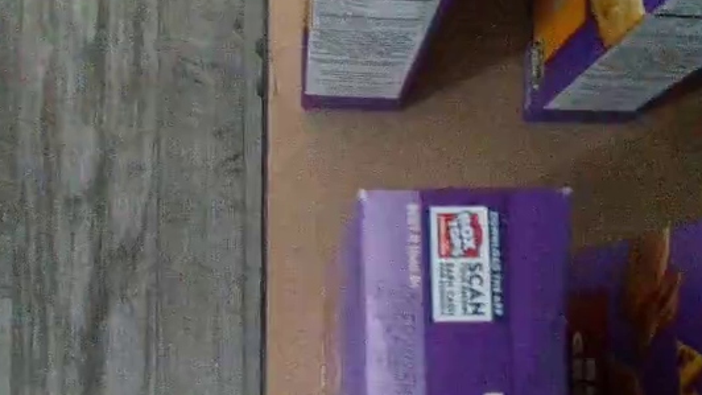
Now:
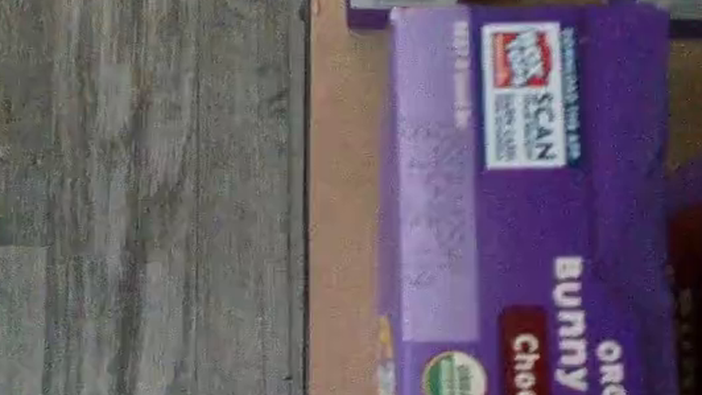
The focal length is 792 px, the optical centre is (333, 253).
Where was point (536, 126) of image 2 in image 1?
[470, 288]
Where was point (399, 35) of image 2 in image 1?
[365, 210]
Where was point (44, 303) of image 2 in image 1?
[9, 351]
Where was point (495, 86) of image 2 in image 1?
[439, 256]
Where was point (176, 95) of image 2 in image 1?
[137, 155]
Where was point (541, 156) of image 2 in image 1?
[474, 312]
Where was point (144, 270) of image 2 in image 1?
[106, 320]
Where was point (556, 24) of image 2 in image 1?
[485, 208]
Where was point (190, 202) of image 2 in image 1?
[151, 256]
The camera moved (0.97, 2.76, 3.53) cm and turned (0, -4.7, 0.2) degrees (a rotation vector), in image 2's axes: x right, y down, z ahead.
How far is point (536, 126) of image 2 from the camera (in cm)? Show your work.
Match in image 1: (470, 288)
Lens distortion: small
Corrected for the turn = (470, 288) rotated by (0, 4.7, -0.2) degrees = (538, 288)
Disparity in y = 288 − 126 = 162 px
Pixels from centre = 288 − 253 = 35 px
Depth = (focal length × move down − pixels from centre × move ahead) ÷ disparity = (792 × 2.76 − 35 × 3.53) ÷ 162 = (2185.92 − 123.55) ÷ 162 = 2062.37 ÷ 162 = 12.7 cm
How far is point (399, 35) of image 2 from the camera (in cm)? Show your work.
Match in image 1: (365, 210)
Lens distortion: small
Corrected for the turn = (365, 210) rotated by (0, 4.7, -0.2) degrees = (430, 209)
Disparity in y = 209 − 35 = 174 px
Pixels from centre = 209 − 253 = -44 px
Depth = (focal length × move down − pixels from centre × move ahead) ÷ disparity = (792 × 2.76 − (-44) × 3.53) ÷ 174 = (2185.92 − (-155.32)) ÷ 174 = 2341.24 ÷ 174 = 13.5 cm
